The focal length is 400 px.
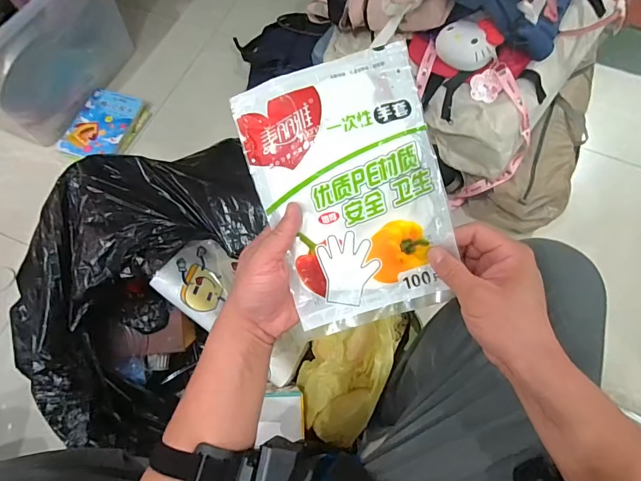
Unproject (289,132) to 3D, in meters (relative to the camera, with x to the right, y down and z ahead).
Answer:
(-0.026, -0.091, 0.333)

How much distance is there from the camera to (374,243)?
1.154ft

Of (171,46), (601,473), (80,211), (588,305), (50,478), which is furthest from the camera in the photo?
(171,46)

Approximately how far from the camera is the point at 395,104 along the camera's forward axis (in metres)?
0.33

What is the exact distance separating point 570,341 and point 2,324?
3.594 feet

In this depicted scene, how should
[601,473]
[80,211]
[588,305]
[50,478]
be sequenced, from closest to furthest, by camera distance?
1. [601,473]
2. [50,478]
3. [588,305]
4. [80,211]

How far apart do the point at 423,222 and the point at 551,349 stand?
0.14 m

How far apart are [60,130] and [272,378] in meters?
0.87

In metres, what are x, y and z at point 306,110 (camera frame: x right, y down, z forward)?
(-0.011, -0.109, 0.330)

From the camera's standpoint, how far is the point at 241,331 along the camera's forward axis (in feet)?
1.14

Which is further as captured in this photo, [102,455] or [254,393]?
[102,455]

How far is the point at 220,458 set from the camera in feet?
1.03

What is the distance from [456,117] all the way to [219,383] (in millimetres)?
717

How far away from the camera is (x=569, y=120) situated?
95.1cm

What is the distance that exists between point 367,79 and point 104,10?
1060 millimetres

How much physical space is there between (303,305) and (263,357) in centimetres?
6.0

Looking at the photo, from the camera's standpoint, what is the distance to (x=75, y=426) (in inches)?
24.32

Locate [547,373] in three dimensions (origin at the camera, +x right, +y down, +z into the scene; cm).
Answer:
(17.0, 9.9, 29.7)

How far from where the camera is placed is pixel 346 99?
1.087 feet

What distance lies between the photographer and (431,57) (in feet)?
2.86

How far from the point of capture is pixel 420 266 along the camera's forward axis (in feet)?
1.17

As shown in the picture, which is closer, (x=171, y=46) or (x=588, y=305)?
(x=588, y=305)

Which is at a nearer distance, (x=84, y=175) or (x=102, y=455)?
(x=102, y=455)
